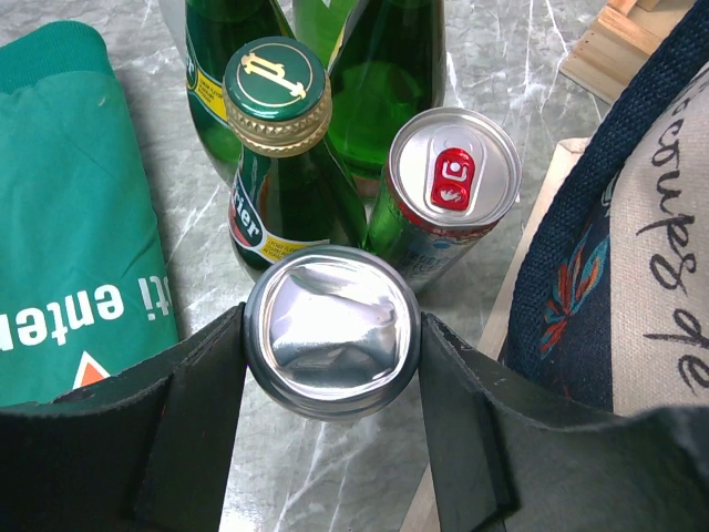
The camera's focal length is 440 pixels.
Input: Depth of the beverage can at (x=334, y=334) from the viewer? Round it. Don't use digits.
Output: five inches
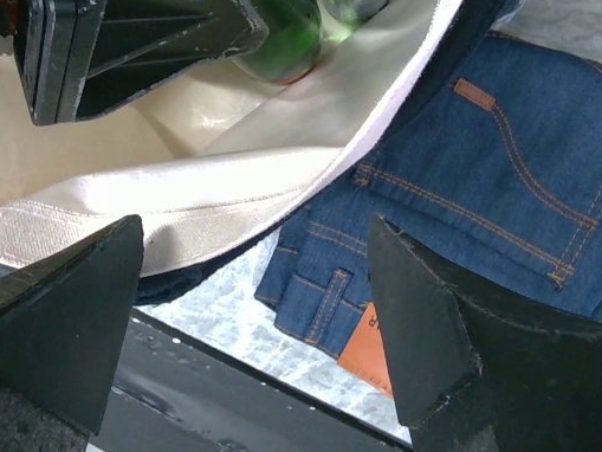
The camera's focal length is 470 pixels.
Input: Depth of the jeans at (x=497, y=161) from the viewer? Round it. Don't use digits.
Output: twelve inches
